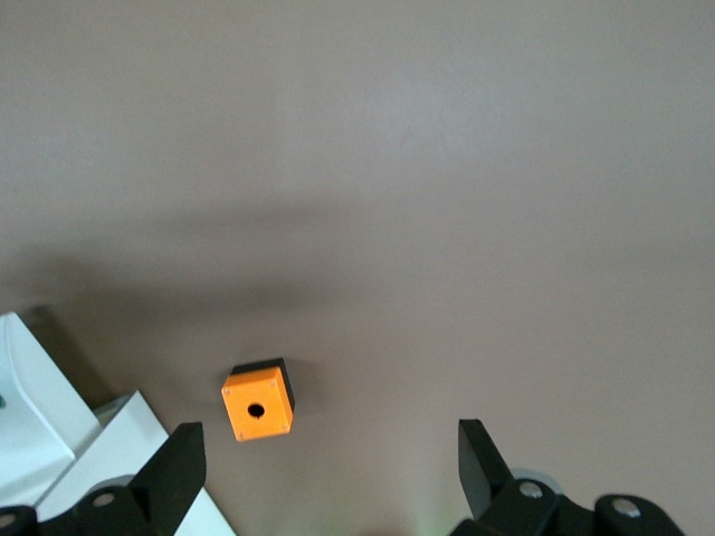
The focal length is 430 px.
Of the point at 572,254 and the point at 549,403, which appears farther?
the point at 549,403

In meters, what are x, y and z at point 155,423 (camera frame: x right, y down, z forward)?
(-0.290, 0.219, 0.609)

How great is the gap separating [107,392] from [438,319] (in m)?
0.48

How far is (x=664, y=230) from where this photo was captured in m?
0.57

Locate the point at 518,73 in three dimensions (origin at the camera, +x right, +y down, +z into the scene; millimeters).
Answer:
(190, -235, 514)

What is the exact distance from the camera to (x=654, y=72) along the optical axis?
1.694 ft

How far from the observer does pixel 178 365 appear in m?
0.60

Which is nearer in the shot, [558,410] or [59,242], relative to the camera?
[59,242]

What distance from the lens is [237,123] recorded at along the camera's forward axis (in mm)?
520

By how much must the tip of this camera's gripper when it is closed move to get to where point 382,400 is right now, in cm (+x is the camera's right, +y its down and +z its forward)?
(4.3, 12.9, 46.0)

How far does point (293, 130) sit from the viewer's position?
52.4 cm

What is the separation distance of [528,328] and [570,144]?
9.78 inches

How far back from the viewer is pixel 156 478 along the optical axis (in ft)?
0.39

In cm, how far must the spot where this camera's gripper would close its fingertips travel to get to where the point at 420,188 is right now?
42.5

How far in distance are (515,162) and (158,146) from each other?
1.452 feet

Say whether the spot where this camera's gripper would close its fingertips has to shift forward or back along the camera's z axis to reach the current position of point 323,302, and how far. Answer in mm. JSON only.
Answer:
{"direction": "forward", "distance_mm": 419}

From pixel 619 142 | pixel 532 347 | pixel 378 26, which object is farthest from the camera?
pixel 532 347

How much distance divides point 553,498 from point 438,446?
1.941 ft

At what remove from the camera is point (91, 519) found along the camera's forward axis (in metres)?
0.10

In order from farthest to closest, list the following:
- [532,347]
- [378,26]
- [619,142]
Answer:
[532,347] → [619,142] → [378,26]

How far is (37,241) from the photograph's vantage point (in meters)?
0.55

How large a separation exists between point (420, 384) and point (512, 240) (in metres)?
0.24

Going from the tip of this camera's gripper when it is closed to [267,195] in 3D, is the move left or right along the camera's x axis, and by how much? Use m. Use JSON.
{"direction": "left", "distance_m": 0.106}

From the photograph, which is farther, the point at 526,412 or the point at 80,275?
the point at 526,412

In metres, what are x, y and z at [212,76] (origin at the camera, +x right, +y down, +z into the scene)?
(-0.174, -0.228, 0.506)

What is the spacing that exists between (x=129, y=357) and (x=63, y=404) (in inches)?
4.36

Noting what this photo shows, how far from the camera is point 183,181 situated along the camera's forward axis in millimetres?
537
